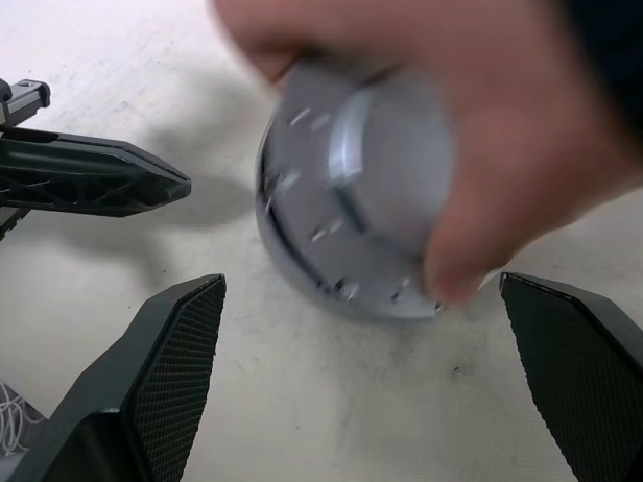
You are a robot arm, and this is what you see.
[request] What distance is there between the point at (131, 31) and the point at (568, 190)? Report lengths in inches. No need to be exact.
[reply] Roughly 12 inches in a straight line.
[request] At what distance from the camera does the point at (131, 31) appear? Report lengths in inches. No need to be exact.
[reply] I'd say 12 inches.
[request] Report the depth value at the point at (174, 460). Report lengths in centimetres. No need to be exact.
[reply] Looks like 7 centimetres.
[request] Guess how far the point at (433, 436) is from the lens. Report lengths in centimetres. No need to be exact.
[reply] 13 centimetres from the camera.
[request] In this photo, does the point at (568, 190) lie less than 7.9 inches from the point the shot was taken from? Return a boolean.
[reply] True
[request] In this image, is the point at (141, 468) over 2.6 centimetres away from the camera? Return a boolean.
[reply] True
